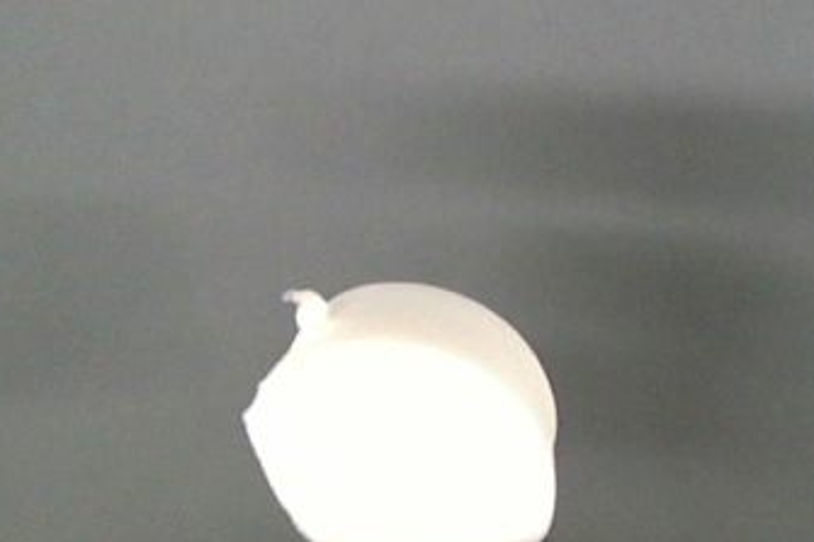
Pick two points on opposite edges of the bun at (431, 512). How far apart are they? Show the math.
Actual span ≈ 3.7 cm
Edge pixels: (285, 512), (552, 512)
Apparent span = 552 - 285 = 267 px
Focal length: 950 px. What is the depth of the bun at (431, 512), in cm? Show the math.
Depth = focal length * actual span / apparent span = 950 * 3.7 / 267 = 13.2 cm
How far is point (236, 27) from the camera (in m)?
0.28
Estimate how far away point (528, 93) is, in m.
0.29
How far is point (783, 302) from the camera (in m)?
0.32
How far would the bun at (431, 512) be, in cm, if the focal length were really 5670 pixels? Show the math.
Depth = focal length * actual span / apparent span = 5670 * 3.7 / 267 = 78.6 cm
